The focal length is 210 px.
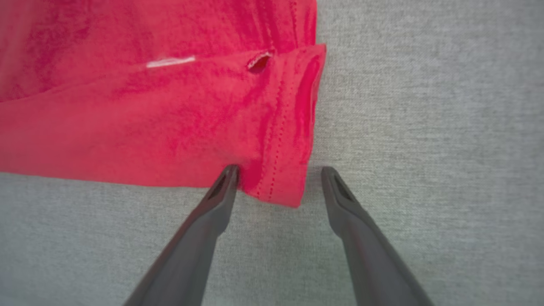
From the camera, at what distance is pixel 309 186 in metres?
0.108

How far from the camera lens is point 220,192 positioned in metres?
0.086

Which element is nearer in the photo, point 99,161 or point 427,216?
point 427,216

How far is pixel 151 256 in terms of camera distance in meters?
0.128

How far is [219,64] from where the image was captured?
10.8 centimetres

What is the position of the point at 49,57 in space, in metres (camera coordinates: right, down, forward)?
(-0.147, -0.063, 0.130)

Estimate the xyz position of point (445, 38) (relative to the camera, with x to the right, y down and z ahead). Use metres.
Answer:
(0.084, -0.055, 0.097)

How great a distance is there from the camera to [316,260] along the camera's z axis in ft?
0.357

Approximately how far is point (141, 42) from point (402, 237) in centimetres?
17.4

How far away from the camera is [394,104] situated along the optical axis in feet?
0.329

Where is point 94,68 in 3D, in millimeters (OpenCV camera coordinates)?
(-109, -51, 125)

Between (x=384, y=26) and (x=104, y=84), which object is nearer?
(x=384, y=26)

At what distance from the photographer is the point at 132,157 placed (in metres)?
0.121

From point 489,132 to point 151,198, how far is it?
181 millimetres

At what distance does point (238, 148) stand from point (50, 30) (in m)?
0.151

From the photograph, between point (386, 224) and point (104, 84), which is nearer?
point (386, 224)

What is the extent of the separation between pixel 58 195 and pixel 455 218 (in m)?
0.242

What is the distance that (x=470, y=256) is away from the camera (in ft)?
0.312

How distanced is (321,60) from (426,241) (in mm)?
100

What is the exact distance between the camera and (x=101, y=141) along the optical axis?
122 mm

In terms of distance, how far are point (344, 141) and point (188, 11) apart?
107mm
